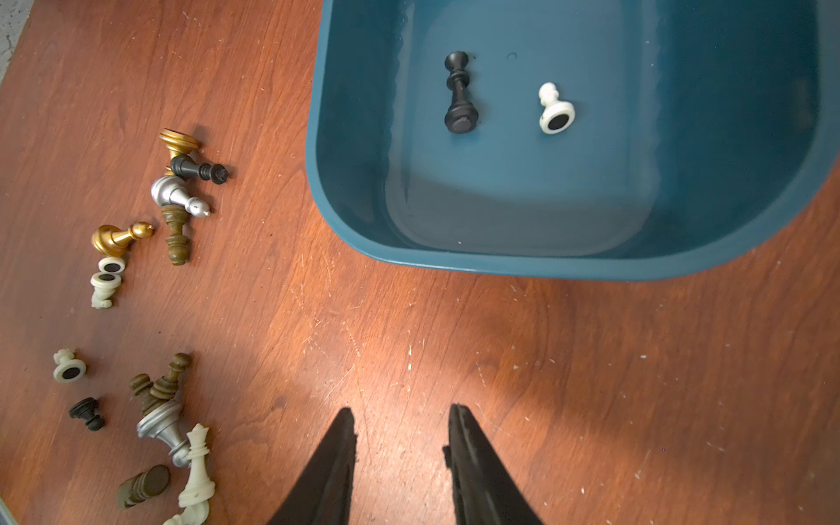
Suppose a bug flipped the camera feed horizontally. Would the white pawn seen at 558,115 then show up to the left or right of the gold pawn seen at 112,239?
left
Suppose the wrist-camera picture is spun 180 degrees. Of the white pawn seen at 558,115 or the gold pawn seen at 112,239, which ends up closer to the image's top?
the gold pawn
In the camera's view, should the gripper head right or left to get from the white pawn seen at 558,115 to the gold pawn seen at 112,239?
left
